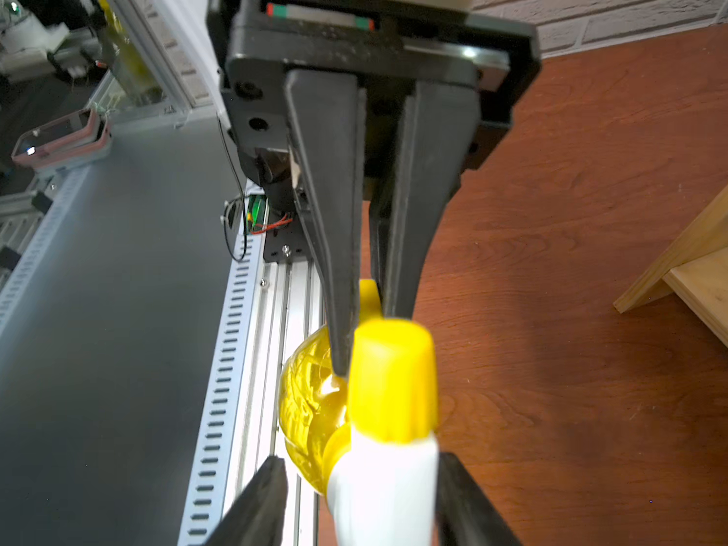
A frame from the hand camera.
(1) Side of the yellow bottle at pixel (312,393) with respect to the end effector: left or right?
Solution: Left, no doubt.
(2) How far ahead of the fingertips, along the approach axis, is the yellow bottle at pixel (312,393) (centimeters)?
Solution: Close to 2 centimeters.
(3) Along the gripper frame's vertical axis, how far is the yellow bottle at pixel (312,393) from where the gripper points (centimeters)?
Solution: Should be 1 centimeter up.
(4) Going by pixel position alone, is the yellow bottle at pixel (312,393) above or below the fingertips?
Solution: The yellow bottle at pixel (312,393) appears above the fingertips in the shot.
